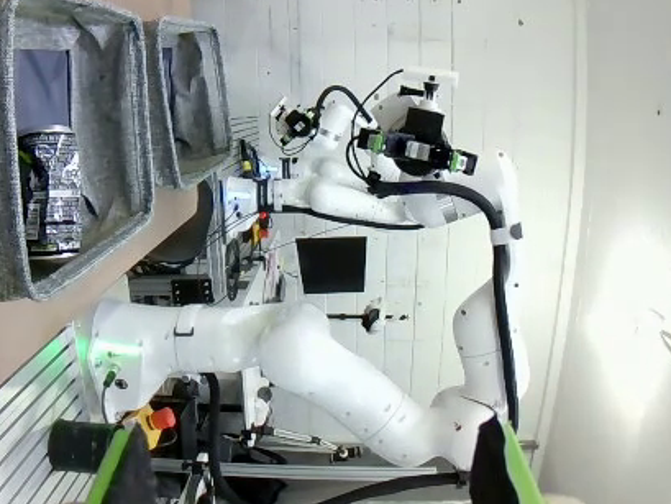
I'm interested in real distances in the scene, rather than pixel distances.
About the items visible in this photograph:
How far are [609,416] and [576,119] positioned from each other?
1808 mm

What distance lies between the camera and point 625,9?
2771 mm

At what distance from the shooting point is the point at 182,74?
0.901 m

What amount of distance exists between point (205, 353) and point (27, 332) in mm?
443

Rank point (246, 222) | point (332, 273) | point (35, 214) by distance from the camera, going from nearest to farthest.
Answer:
point (35, 214) < point (246, 222) < point (332, 273)

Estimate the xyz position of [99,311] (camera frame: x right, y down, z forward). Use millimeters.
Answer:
(-390, 96, 930)

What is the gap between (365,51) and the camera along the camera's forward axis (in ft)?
11.546

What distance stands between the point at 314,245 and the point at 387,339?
4.623 ft

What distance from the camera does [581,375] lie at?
340.6 centimetres

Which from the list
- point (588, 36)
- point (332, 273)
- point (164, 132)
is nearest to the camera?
point (164, 132)

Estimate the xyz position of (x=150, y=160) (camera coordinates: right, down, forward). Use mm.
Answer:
(-197, -100, 612)

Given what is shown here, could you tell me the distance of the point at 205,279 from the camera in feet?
6.548

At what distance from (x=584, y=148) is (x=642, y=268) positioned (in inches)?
41.05

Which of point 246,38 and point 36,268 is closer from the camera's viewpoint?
point 36,268

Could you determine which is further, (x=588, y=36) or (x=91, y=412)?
(x=588, y=36)

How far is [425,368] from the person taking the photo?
12.867 ft

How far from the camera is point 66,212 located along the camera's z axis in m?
0.468

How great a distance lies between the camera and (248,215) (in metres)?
2.071

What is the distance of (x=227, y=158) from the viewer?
94.4cm

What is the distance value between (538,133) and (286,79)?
1.611 metres

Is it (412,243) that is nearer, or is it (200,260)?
(200,260)

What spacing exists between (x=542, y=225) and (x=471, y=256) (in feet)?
1.671

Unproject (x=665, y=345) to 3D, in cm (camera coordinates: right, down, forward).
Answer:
(154.6, 41.1, 246.4)
